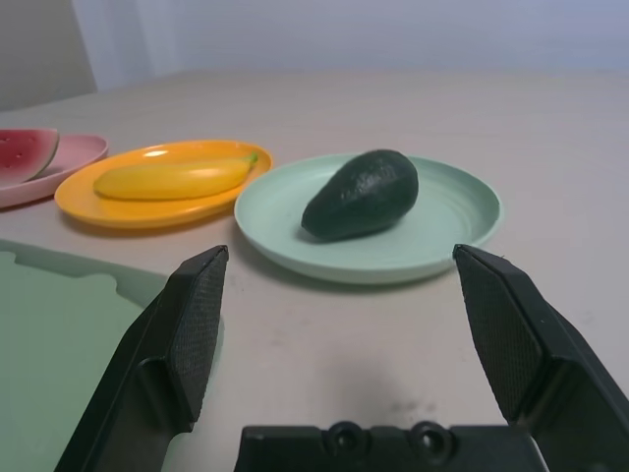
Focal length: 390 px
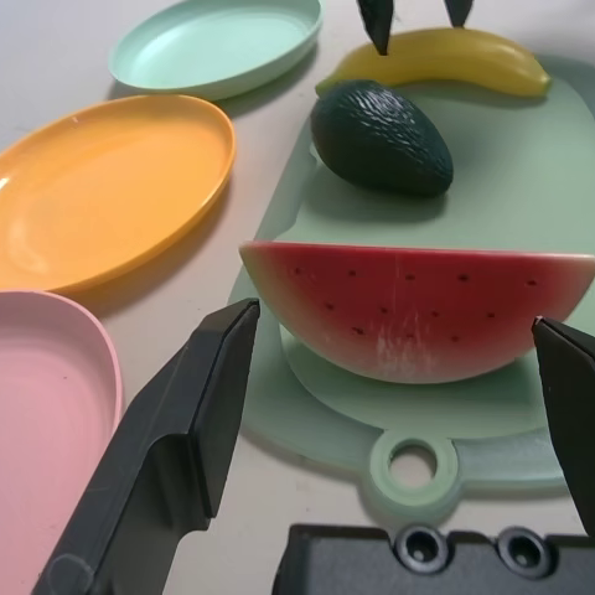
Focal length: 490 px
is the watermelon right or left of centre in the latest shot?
right

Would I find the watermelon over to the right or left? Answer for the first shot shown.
left

